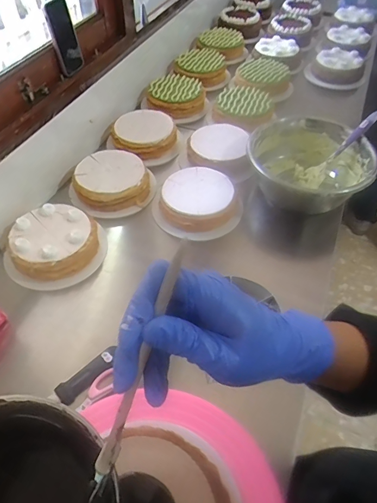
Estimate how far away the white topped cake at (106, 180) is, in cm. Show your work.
Endpoints: (71, 180), (150, 180)
Actual size ~ 19.3 cm
Size in the image = 150 - 71 = 79 px
Focal length ~ 380 px
Distance = focal length * actual size / size in the image = 380 * 19.3 / 79 = 92.8 cm
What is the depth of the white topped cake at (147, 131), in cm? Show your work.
Endpoints: (110, 134), (176, 134)
Actual size ~ 18.1 cm
Size in the image = 176 - 110 = 66 px
Distance = focal length * actual size / size in the image = 380 * 18.1 / 66 = 104.2 cm
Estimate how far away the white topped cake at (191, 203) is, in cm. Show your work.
Endpoints: (152, 206), (242, 206)
Actual size ~ 20.5 cm
Size in the image = 242 - 152 = 90 px
Distance = focal length * actual size / size in the image = 380 * 20.5 / 90 = 86.6 cm
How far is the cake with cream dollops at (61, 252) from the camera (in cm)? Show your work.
Endpoints: (5, 249), (107, 249)
Actual size ~ 21.4 cm
Size in the image = 107 - 5 = 102 px
Distance = focal length * actual size / size in the image = 380 * 21.4 / 102 = 79.7 cm
